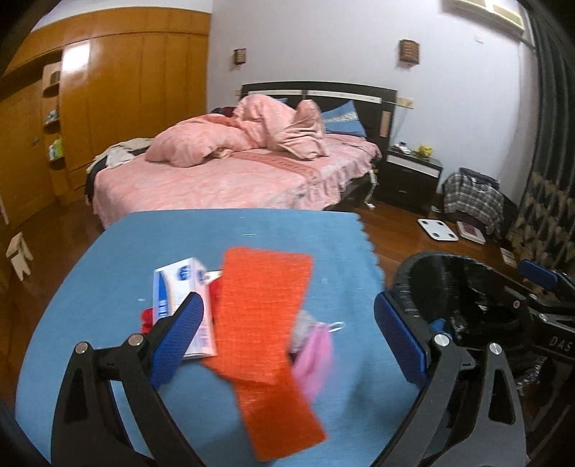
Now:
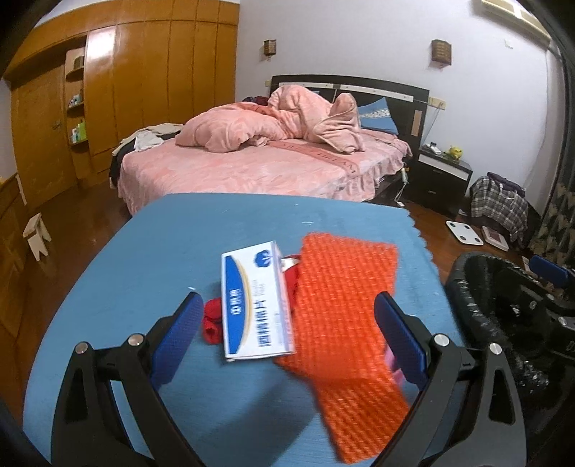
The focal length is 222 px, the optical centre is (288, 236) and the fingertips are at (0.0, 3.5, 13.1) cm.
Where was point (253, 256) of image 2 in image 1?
[176, 271]
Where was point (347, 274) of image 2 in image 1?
[261, 285]
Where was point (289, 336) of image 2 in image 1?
[205, 340]
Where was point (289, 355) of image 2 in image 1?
[208, 357]
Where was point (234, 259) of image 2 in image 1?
[162, 274]
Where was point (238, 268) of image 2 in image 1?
[165, 282]
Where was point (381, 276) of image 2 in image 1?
[291, 285]
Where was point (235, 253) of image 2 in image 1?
[164, 269]
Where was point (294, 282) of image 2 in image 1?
[216, 293]
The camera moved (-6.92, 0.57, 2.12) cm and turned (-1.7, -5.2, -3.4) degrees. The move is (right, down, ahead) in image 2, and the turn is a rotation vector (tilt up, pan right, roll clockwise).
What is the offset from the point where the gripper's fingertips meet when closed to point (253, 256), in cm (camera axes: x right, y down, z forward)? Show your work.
Match in image 1: (176, 271)
Lens distortion: too large to triangulate
Depth ≈ 20.7 cm
Right of the camera = (x - centre x) × depth / focal length = (253 - 288) × 20.7 / 222 = -3.3 cm
Down from the camera = (y - centre y) × depth / focal length = (256 - 236) × 20.7 / 222 = 1.9 cm
Offset = (right, down, depth) - fingertips = (-3.3, 1.9, 20.7) - (0.0, 3.5, 13.1) = (-3.3, -1.6, 7.6) cm
Would closing now pinch that exact spot? no
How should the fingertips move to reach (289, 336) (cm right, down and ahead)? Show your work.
Match in image 1: (205, 340)
Lens distortion: too large to triangulate
Depth ≈ 17.0 cm
Right of the camera ≈ 0.1 cm
Down from the camera ≈ 8.3 cm
Offset = (right, down, depth) - fingertips = (0.1, 8.3, 17.0) - (0.0, 3.5, 13.1) = (0.1, 4.8, 3.9) cm
Would closing now pinch that exact spot? no
